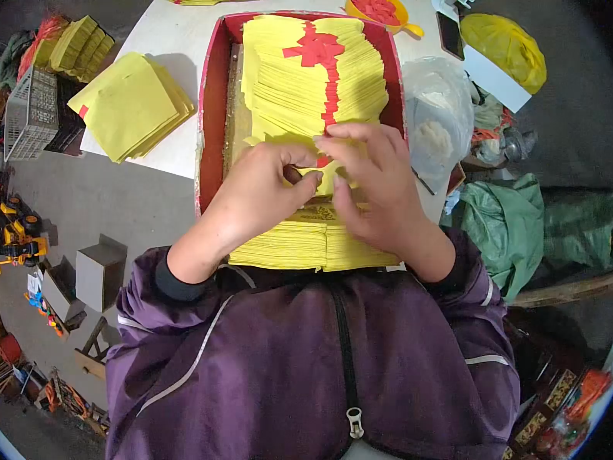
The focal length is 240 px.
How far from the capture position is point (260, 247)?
267 millimetres

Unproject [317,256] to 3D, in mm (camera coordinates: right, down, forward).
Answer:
(13, 31, 275)

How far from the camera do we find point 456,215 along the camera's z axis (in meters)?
0.881

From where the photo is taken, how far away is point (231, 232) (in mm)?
188

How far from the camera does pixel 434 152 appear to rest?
0.402 m

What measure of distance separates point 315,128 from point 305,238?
0.130 metres

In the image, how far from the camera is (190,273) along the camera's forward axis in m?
0.198

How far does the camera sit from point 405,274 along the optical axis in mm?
290

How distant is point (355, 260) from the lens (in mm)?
279

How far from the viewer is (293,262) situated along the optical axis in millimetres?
274

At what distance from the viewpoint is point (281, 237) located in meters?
0.268

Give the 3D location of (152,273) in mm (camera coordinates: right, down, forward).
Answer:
(-164, 47, 210)

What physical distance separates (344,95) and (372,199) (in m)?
0.145

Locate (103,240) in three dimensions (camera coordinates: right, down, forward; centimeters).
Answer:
(-118.3, 6.6, 100.3)
